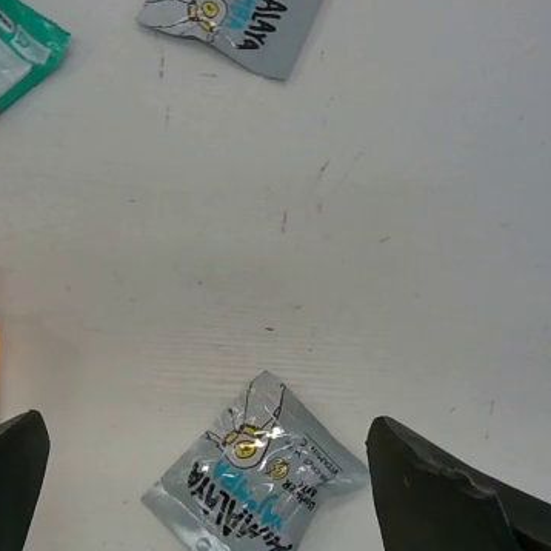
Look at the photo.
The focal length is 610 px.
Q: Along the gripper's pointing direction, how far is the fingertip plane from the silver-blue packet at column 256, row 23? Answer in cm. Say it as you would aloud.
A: Thirty-four centimetres.
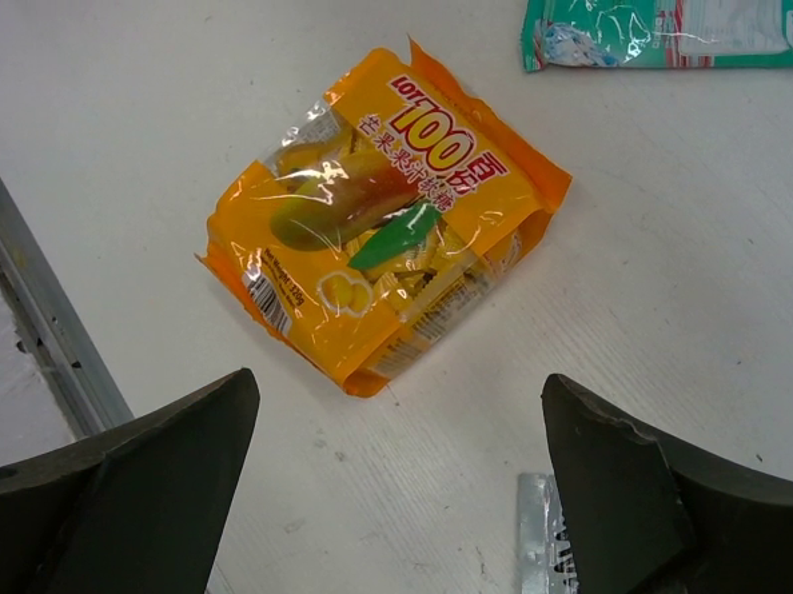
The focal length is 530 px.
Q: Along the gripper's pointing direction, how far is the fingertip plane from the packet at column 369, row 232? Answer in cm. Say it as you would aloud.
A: Thirteen centimetres.
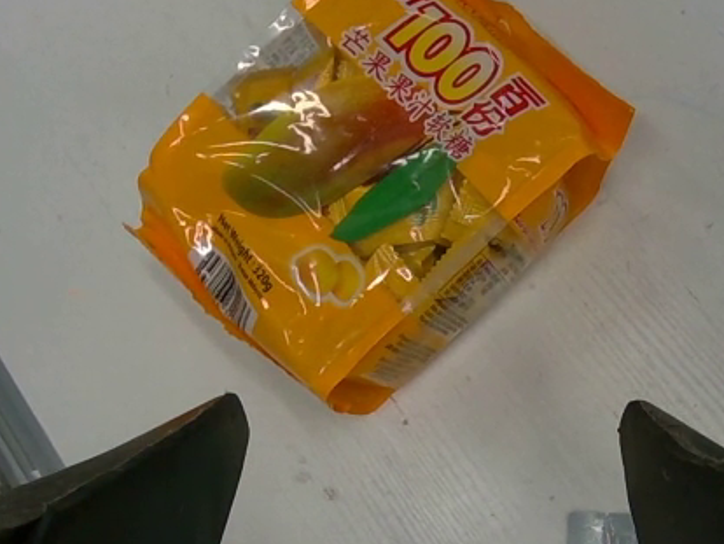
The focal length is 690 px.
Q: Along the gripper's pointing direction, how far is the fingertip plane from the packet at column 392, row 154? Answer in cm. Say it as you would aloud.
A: Fourteen centimetres.
